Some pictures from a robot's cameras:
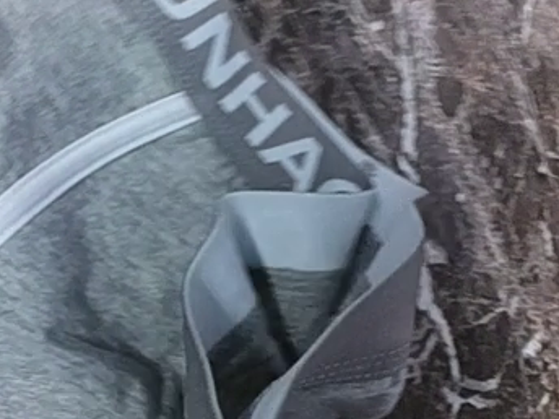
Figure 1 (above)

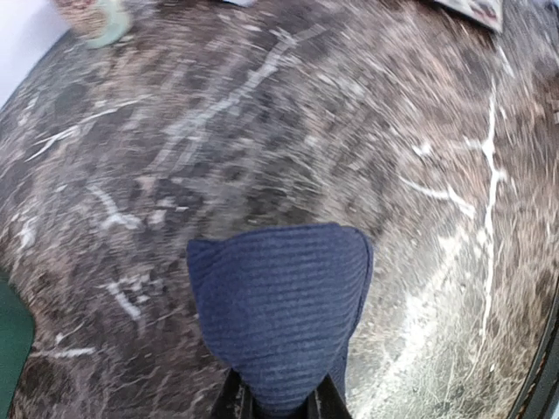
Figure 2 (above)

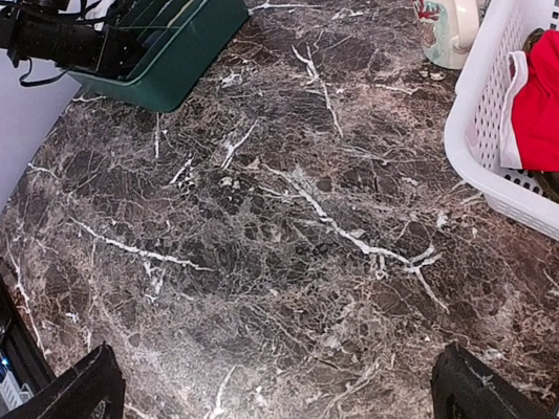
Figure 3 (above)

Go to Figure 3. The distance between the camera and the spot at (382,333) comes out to 26.7 centimetres.
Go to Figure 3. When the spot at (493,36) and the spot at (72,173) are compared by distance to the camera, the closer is the spot at (493,36).
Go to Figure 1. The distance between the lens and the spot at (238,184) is 16.3 centimetres.
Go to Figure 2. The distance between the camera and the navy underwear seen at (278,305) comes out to 7.5 centimetres.
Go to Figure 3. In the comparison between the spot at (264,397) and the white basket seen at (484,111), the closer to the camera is the white basket seen at (484,111).
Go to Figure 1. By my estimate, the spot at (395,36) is 19.2 centimetres from the camera.
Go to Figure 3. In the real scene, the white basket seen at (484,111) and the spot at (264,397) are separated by 28.5 centimetres, point to point.
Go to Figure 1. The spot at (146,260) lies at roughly 15.2 centimetres from the camera.
